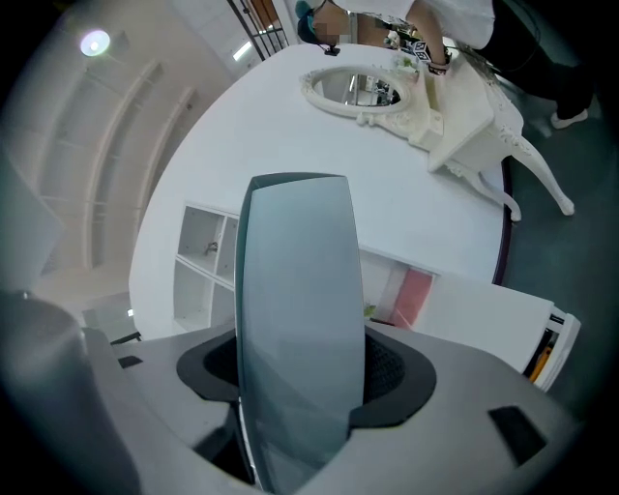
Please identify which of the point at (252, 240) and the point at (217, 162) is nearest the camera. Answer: point at (252, 240)
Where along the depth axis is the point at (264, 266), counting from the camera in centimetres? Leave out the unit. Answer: 8.4
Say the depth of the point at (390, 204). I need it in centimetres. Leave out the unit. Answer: 65.0
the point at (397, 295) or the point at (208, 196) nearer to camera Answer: point at (397, 295)
